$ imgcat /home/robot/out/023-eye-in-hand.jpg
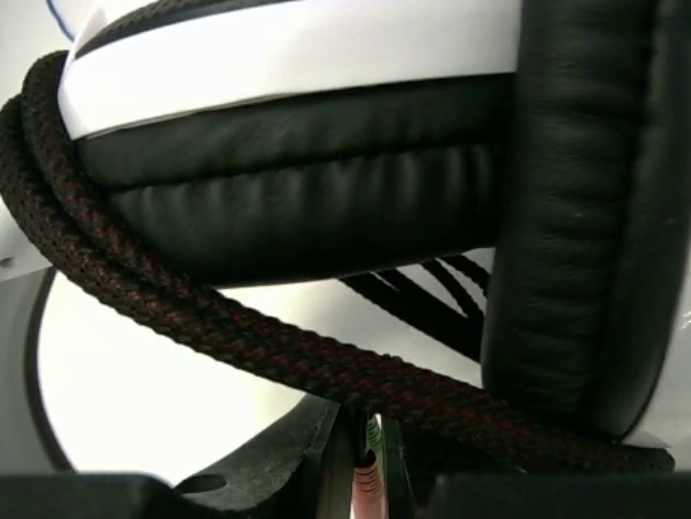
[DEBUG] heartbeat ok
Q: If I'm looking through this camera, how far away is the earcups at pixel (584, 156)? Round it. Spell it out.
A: Seven centimetres
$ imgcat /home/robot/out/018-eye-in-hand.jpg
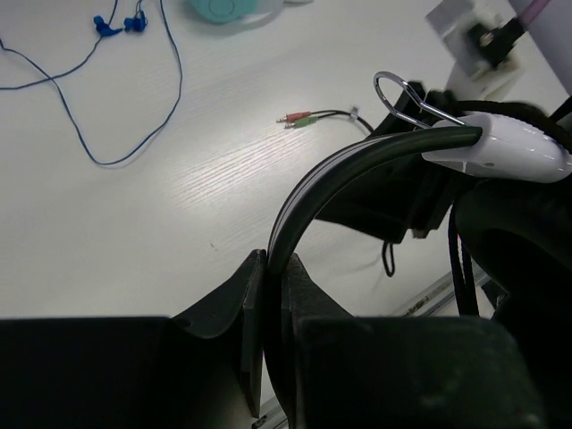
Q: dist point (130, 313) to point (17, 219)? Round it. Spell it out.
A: Sixteen centimetres
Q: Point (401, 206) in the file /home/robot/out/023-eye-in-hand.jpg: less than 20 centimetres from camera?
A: Yes
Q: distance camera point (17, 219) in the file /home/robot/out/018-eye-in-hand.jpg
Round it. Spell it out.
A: Thirty-eight centimetres
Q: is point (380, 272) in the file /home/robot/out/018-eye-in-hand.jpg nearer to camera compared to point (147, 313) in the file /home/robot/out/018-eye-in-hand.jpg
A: No
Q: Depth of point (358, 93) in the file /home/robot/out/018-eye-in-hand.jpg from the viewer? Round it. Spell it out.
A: Fifty-one centimetres
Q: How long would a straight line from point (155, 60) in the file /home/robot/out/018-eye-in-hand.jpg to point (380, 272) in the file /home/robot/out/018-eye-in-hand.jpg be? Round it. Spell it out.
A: Forty centimetres
